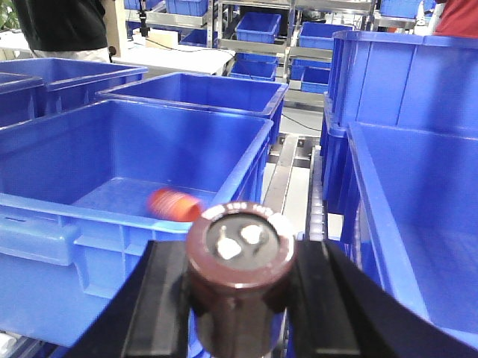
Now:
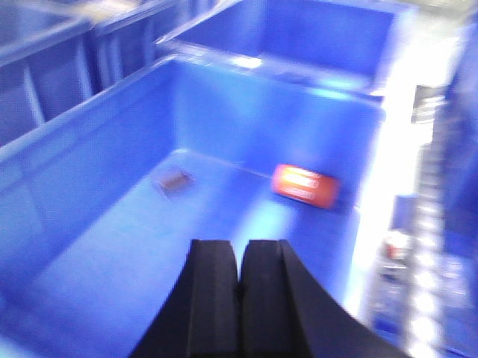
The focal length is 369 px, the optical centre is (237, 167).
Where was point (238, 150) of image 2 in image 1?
[166, 170]
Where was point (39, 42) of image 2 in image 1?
[1, 89]
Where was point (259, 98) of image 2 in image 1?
[179, 124]
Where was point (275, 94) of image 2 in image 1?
[191, 120]
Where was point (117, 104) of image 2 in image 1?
[68, 121]
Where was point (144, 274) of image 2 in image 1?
hidden
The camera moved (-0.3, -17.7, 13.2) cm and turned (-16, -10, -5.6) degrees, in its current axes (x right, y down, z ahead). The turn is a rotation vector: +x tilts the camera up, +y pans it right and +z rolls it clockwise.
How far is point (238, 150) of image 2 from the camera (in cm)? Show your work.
Same point in image 1: (166, 170)
Lens distortion: small
With the camera's turn undone = (166, 170) rotated by (16, 10, 5.6) degrees = (235, 61)
Disparity in y = 61 − 150 = -89 px
Pixels from centre = 61 − 167 = -106 px
Depth = (focal length × move down − pixels from centre × move ahead) / disparity = (369 × (-17.7) − (-106) × 13.2) / (-89) = (-6531.3 − (-1399.2)) / (-89) = -5132.1 / (-89) = 57.7 cm
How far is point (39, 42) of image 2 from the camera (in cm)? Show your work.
Same point in image 1: (1, 89)
Lens distortion: small
With the camera's turn undone = (1, 89) rotated by (16, 10, 5.6) degrees = (77, -36)
Disparity in y = -36 − 42 = -78 px
Pixels from centre = -36 − 167 = -203 px
Depth = (focal length × move down − pixels from centre × move ahead) / disparity = (369 × (-17.7) − (-203) × 13.2) / (-78) = (-6531.3 − (-2679.6)) / (-78) = -3851.7 / (-78) = 49.4 cm
